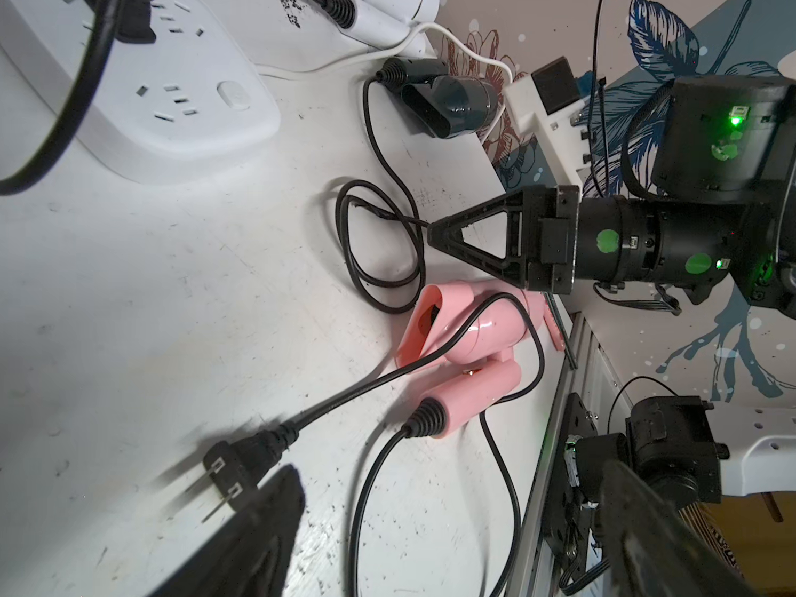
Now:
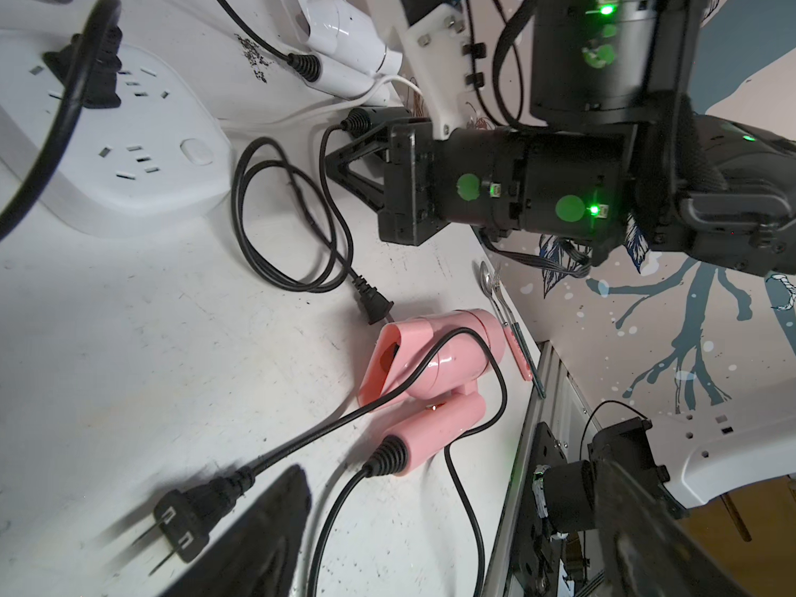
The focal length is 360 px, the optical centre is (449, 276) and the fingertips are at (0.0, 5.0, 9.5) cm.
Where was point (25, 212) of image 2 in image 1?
[62, 149]
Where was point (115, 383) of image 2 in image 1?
[161, 332]
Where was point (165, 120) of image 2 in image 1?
[201, 60]
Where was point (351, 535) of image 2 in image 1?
[390, 492]
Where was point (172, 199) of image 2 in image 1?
[212, 145]
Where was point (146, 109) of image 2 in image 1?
[182, 47]
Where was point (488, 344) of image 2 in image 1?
[528, 311]
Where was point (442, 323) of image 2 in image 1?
[482, 287]
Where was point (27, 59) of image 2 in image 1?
out of view
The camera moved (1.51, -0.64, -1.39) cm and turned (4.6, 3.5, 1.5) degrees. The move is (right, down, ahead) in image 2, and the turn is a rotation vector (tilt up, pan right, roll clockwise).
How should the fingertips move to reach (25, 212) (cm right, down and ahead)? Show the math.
Match in image 1: (62, 149)
Lens distortion: small, but non-square pixels can throw off triangulation
Depth by eye ≈ 12.8 cm
Right of the camera ≈ -15.1 cm
Down from the camera ≈ -2.1 cm
From the fingertips = (right, down, depth) − fingertips = (-15.1, -2.1, 12.8) − (0.0, 5.0, 9.5) = (-15.1, -7.1, 3.3) cm
Would closing now pinch that exact spot? no
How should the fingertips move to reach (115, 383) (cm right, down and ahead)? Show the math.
Match in image 1: (161, 332)
Lens distortion: small
Without the rotation = (161, 332) rotated by (-4.6, -3.5, -1.5) degrees = (120, 374)
Shift in y = 374 − 383 = -9 px, too small to triangulate
Depth by eye ≈ 16.9 cm
Right of the camera ≈ -15.7 cm
Down from the camera ≈ 4.7 cm
From the fingertips = (right, down, depth) − fingertips = (-15.7, 4.7, 16.9) − (0.0, 5.0, 9.5) = (-15.7, -0.3, 7.4) cm
Would closing now pinch that exact spot? no
